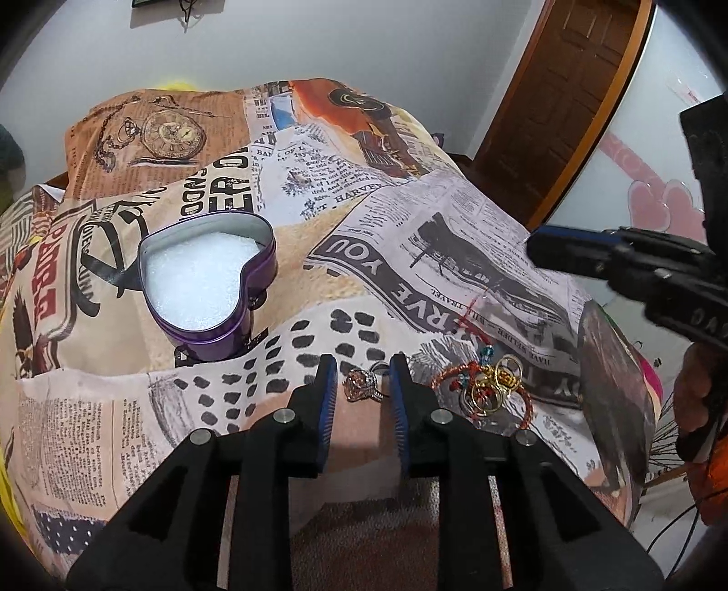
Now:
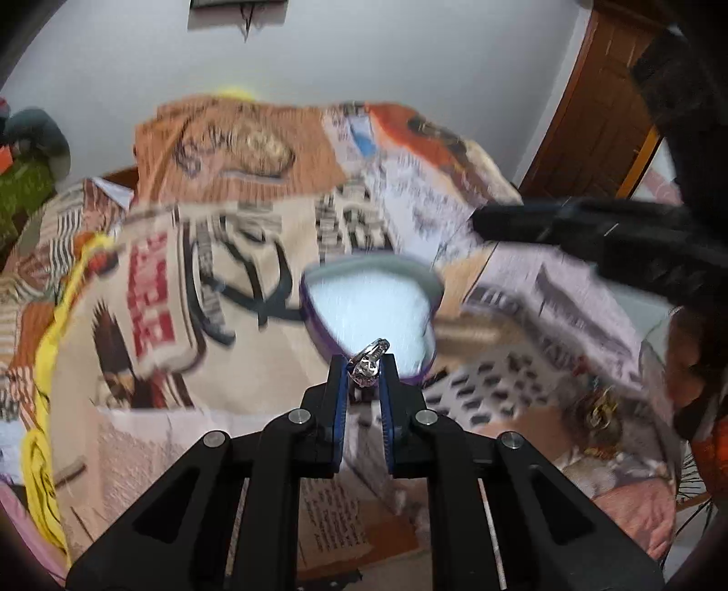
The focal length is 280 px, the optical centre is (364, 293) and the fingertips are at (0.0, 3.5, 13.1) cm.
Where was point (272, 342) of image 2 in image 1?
[124, 308]
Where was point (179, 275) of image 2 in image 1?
[66, 257]
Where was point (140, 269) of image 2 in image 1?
[43, 257]
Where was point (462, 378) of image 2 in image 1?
[275, 338]
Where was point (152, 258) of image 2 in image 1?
[51, 246]
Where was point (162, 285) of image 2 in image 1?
[53, 267]
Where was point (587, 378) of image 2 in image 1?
[478, 343]
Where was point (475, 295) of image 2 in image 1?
[323, 247]
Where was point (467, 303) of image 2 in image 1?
[310, 256]
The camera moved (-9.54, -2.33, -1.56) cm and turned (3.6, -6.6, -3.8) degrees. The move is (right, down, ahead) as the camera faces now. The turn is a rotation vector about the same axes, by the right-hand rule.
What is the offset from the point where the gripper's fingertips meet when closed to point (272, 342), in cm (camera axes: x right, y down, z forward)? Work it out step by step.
Match in image 1: (124, 308)
Lens distortion: too large to triangulate
Depth ≈ 18.2 cm
Right of the camera ≈ -6.3 cm
Down from the camera ≈ 3.4 cm
From the fingertips = (right, down, depth) - fingertips = (-6.3, 3.4, 18.2) - (0.0, 3.5, 13.1) = (-6.3, -0.1, 5.1) cm
Between the fingers? no
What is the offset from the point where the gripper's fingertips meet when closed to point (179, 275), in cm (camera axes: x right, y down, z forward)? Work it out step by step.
Match in image 1: (66, 257)
Lens distortion: too large to triangulate
Depth ≈ 17.5 cm
Right of the camera ≈ -13.8 cm
Down from the camera ≈ -1.3 cm
From the fingertips = (right, down, depth) - fingertips = (-13.8, -1.3, 17.5) - (0.0, 3.5, 13.1) = (-13.8, -4.8, 4.4) cm
Between the fingers? no
